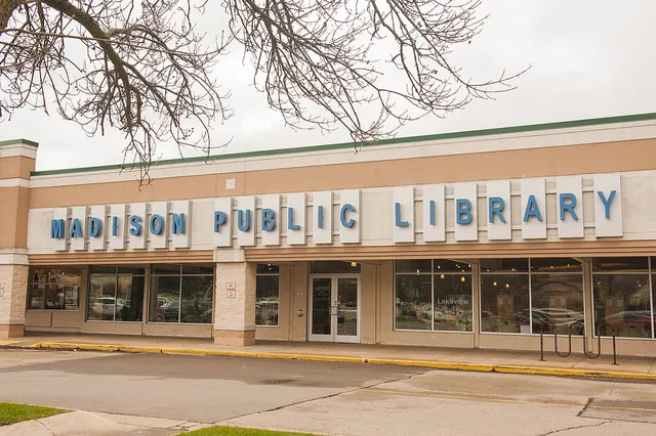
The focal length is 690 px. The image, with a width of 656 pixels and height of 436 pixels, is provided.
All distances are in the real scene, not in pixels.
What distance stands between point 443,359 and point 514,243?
3738 millimetres

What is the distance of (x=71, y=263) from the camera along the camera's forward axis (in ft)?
85.0

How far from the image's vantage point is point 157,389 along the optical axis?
13172 mm

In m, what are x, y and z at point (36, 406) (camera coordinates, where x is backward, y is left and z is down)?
(-10.18, 4.29, 2.78)

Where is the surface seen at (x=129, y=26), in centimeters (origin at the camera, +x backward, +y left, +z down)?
(-1013, 290, -281)

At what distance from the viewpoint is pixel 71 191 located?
26.3 meters

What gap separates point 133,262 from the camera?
24984mm

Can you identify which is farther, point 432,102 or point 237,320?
point 237,320

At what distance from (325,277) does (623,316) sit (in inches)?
385

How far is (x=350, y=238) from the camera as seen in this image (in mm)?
20844

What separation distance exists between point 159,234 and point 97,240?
105 inches

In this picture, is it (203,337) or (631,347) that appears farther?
(203,337)

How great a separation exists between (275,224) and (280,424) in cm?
1271

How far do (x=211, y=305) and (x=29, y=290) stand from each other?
32.5 feet

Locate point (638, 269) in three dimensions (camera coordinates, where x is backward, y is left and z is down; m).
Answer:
(-20.16, -9.03, 1.51)

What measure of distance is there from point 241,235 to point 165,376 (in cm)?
780

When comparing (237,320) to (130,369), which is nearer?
(130,369)

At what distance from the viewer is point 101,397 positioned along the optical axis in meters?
12.1

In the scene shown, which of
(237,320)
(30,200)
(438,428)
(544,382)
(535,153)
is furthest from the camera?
(30,200)

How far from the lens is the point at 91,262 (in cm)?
2534

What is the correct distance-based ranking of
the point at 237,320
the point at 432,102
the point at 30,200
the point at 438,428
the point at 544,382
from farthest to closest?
the point at 30,200, the point at 237,320, the point at 544,382, the point at 438,428, the point at 432,102

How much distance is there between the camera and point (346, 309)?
24.0 metres

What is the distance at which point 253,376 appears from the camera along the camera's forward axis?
15547 millimetres
